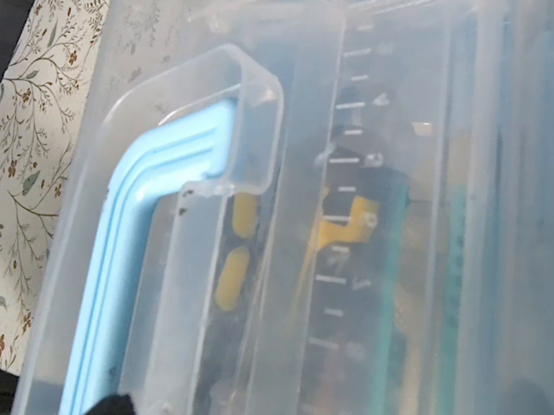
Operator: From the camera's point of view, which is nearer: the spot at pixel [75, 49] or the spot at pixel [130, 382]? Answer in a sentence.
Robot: Of the spot at pixel [75, 49] and the spot at pixel [130, 382], nearest the camera position is the spot at pixel [130, 382].
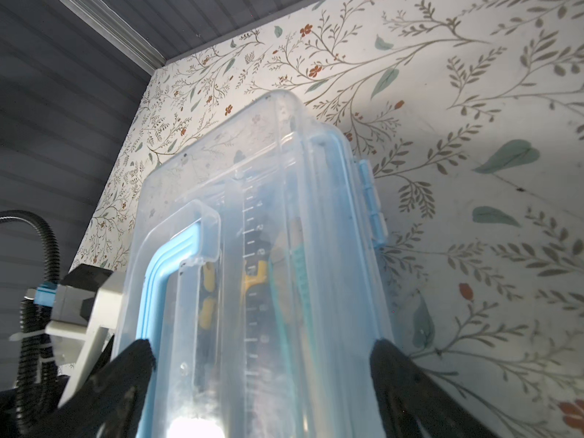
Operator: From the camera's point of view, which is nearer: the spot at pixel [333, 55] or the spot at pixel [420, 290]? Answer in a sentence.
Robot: Of the spot at pixel [333, 55] and the spot at pixel [420, 290], nearest the camera position is the spot at pixel [420, 290].
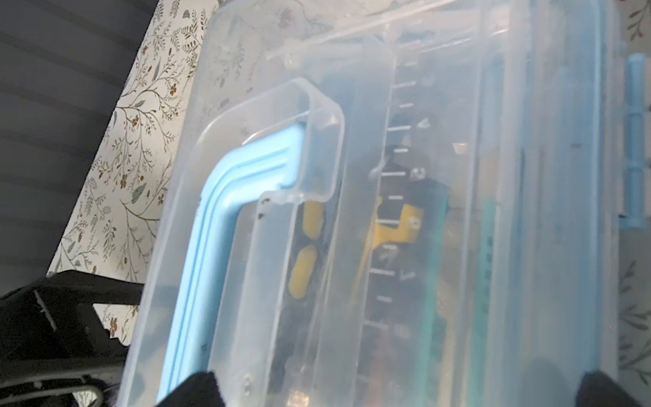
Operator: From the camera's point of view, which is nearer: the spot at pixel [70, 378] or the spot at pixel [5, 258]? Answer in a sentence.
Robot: Of the spot at pixel [70, 378] and the spot at pixel [5, 258], nearest the camera position is the spot at pixel [70, 378].
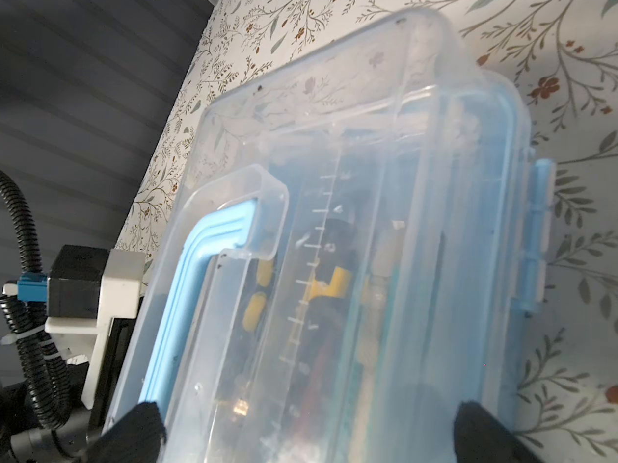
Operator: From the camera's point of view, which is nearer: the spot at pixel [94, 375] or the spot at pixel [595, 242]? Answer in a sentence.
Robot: Of the spot at pixel [94, 375] and the spot at pixel [595, 242], nearest the camera position is the spot at pixel [595, 242].
